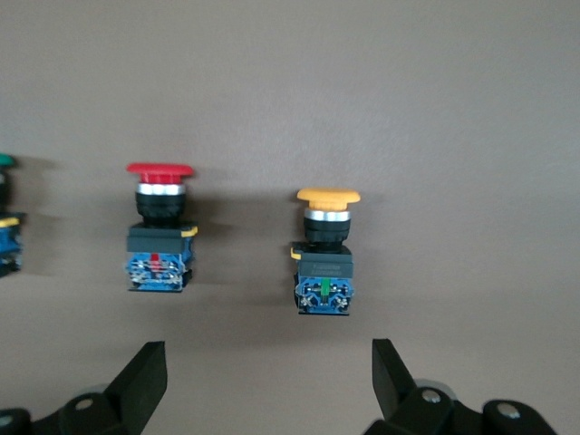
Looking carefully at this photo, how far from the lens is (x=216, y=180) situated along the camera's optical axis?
234 millimetres

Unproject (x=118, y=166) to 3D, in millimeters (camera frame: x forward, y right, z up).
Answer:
(229, -114, 35)

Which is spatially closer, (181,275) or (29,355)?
(181,275)

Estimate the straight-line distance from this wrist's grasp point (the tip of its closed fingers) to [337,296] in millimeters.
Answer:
69

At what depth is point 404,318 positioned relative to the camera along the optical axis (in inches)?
9.91

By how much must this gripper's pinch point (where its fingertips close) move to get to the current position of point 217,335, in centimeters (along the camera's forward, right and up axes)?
(8.2, -4.1, -2.2)

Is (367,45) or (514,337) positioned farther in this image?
(514,337)

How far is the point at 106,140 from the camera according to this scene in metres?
0.227

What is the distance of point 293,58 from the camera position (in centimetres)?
22.8

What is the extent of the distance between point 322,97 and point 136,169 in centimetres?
12.5

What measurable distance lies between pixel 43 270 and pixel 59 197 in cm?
5.1

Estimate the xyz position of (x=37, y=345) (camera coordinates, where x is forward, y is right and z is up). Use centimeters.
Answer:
(23.9, -17.5, -8.7)

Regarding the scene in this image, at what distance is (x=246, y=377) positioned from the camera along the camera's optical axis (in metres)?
0.250

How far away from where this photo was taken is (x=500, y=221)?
0.247 meters

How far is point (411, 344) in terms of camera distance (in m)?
0.254

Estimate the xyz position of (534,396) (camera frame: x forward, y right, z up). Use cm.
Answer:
(26.3, 18.3, -13.5)

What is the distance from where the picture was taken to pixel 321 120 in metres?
0.234

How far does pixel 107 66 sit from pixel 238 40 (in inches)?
3.37

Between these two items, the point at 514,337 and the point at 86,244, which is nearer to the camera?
the point at 86,244

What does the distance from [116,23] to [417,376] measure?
12.48 inches

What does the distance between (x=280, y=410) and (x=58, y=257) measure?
188 mm

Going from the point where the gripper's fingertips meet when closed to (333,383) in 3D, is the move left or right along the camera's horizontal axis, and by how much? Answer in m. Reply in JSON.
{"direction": "right", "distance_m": 0.041}

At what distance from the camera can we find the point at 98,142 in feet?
0.745

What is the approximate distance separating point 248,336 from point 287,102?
163mm

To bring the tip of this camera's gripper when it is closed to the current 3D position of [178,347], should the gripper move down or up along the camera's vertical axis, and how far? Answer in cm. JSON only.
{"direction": "down", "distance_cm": 3.1}
